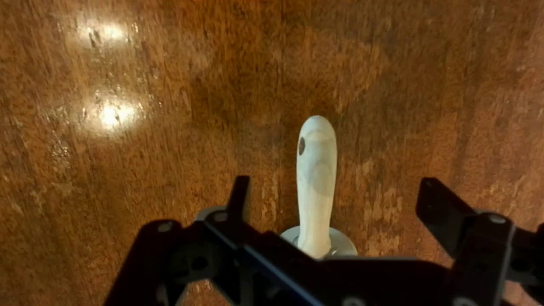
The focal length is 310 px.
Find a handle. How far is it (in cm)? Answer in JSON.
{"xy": [318, 153], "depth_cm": 16.8}
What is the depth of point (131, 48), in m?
0.167
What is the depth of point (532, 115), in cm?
23.0
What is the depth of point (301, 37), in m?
0.179
